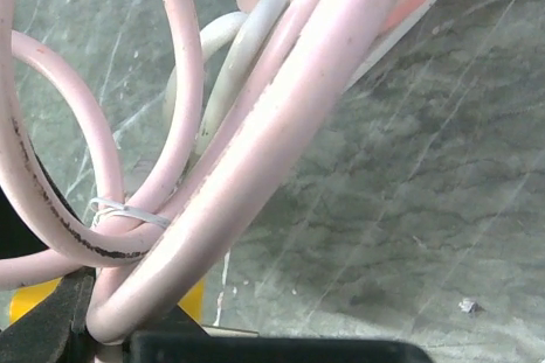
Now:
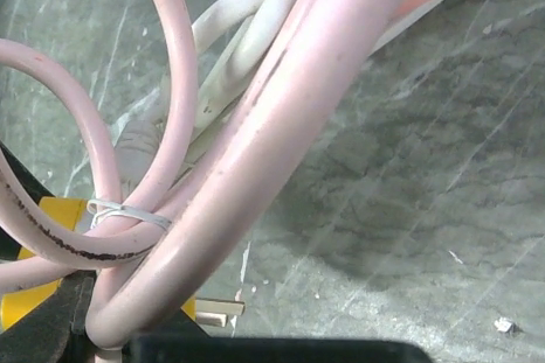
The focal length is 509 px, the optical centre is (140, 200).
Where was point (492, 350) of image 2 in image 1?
[458, 332]
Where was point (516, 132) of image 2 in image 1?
[466, 120]
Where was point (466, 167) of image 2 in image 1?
[424, 156]
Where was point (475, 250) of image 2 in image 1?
[436, 234]
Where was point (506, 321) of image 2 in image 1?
[469, 301]
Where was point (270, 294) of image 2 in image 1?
[250, 294]
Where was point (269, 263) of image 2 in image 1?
[249, 263]
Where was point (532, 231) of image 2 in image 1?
[486, 211]
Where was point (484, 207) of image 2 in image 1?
[443, 192]
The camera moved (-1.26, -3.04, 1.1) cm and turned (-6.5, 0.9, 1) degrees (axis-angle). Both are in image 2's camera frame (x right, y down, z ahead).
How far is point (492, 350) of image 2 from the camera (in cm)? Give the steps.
In image 1: (458, 332)
Lens distortion: too large to triangulate
Depth by eye: about 19.1 cm
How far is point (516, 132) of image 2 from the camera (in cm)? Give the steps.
In image 1: (466, 120)
Lens distortion: small
With the camera's turn undone = (466, 120) rotated by (6.5, -0.9, -1) degrees = (461, 55)
Disparity in y = 55 - 132 = -77 px
Pixels from centre = 55 - 200 = -145 px
Depth = (focal length * move down - pixels from centre * move ahead) / disparity = (509 * (-3.04) - (-145) * 1.1) / (-77) = (-1547.36 - (-159.5)) / (-77) = -1387.86 / (-77) = 18.0 cm
